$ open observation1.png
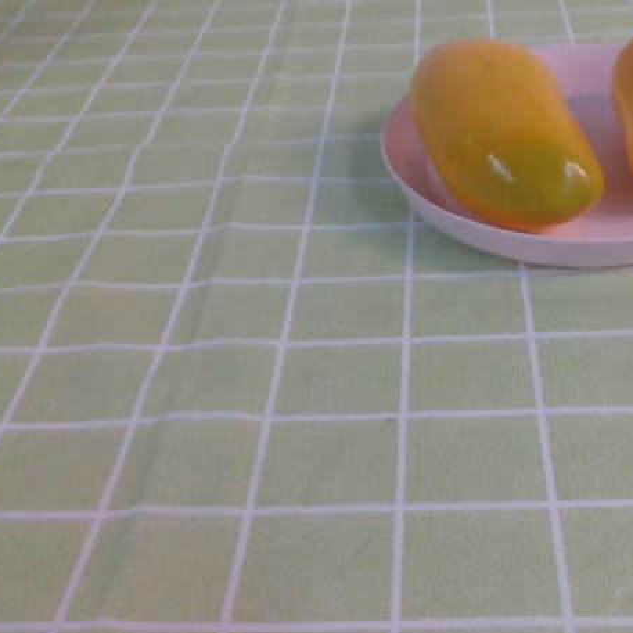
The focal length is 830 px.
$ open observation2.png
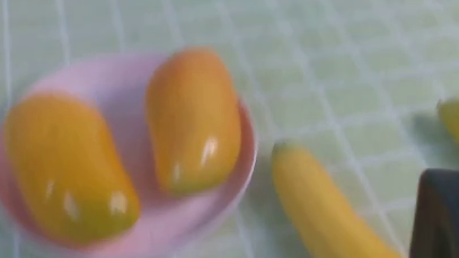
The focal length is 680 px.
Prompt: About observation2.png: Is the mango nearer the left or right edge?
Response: Left.

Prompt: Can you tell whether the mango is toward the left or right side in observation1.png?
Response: Right.

